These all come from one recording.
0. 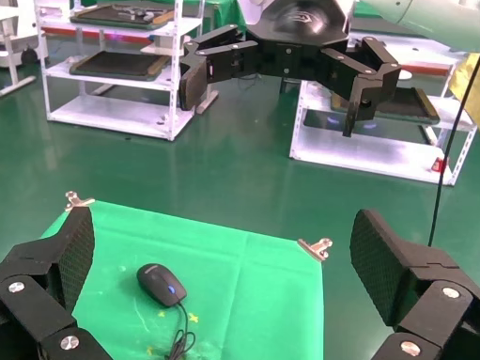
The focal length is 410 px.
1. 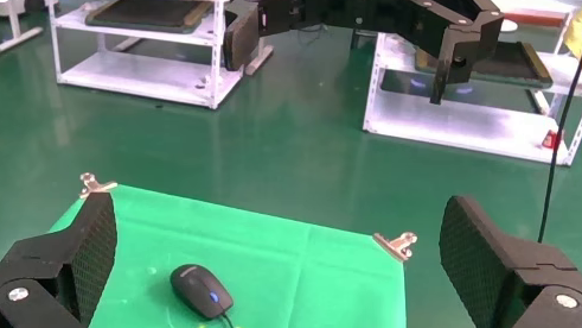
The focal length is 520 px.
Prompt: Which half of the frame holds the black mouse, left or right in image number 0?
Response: Left

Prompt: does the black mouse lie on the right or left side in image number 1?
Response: Left

